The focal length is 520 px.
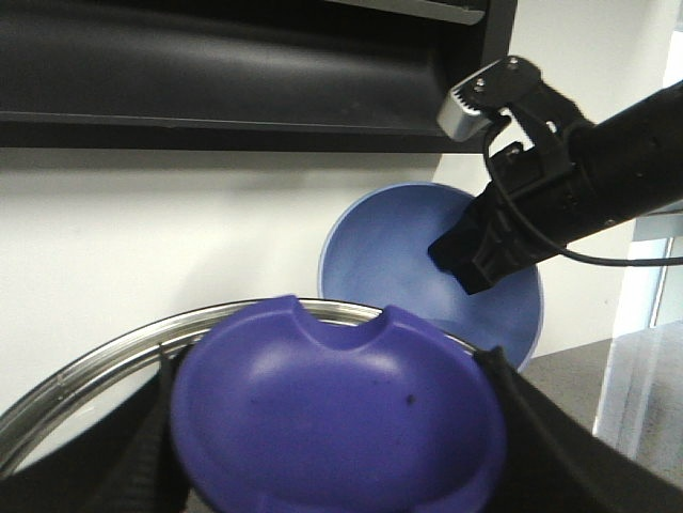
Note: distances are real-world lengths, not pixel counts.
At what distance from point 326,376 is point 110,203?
1.293 ft

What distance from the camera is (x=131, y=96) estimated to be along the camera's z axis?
37.6 cm

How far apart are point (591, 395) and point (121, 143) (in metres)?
0.62

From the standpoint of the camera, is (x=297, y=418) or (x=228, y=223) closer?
(x=297, y=418)

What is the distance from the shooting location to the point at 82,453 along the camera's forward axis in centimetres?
7.0

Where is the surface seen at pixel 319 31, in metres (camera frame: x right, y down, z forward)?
(-0.020, -0.176, 0.458)

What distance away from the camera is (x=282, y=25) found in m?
0.44

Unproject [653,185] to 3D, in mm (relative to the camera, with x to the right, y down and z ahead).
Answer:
(155, -25, 265)

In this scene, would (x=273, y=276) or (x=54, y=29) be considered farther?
(x=273, y=276)

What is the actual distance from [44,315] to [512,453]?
17.63 inches

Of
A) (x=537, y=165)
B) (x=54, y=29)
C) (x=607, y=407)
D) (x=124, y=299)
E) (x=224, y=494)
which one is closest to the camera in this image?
(x=224, y=494)

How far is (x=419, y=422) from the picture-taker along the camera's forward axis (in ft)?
0.31

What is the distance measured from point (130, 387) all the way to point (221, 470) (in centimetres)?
15.8

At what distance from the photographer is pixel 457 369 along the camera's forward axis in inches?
3.86

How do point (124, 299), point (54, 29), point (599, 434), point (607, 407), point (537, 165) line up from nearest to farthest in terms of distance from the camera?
point (537, 165)
point (54, 29)
point (124, 299)
point (599, 434)
point (607, 407)

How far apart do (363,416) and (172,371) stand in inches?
1.38

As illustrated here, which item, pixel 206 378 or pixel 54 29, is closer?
pixel 206 378

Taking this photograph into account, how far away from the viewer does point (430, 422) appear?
0.09 metres

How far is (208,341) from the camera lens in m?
0.10

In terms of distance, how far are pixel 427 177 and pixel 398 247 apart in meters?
0.23

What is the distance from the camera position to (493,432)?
3.51 inches

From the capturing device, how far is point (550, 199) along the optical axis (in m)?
0.29

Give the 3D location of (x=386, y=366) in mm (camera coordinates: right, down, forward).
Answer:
(9, 25, 101)
